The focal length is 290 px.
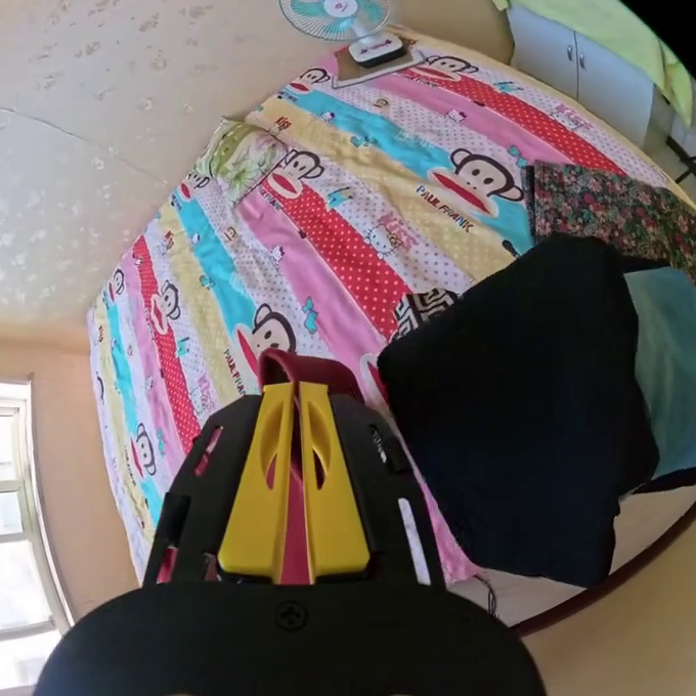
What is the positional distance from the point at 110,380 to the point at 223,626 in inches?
59.77

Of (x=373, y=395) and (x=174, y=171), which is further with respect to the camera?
(x=174, y=171)

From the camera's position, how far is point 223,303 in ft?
2.660

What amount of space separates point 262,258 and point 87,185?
95.1 centimetres

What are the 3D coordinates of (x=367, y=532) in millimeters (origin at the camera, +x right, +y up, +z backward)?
(7, -44, -60)

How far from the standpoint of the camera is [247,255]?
0.821m

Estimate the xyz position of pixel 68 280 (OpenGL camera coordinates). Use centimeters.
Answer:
(-151.3, 46.0, -107.2)

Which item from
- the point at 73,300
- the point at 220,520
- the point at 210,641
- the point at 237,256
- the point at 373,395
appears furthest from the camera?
the point at 73,300

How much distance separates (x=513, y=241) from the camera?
51.0 cm

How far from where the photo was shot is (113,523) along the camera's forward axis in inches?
41.74

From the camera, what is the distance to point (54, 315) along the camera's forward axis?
45.85 inches

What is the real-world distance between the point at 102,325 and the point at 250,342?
1.170m

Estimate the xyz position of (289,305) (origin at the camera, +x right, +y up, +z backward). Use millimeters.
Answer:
(-147, 110, -716)

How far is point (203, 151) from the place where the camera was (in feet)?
3.229

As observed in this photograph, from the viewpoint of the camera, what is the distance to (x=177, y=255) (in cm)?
97.8

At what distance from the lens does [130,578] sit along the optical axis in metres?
0.930

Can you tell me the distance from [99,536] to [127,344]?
1.158 meters

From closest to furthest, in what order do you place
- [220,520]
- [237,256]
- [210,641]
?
[210,641], [220,520], [237,256]

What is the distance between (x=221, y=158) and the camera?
0.892m

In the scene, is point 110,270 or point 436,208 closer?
point 436,208

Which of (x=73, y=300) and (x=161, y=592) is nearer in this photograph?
(x=161, y=592)

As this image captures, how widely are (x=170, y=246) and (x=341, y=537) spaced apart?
4.254 feet

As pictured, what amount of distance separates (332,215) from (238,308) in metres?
0.364
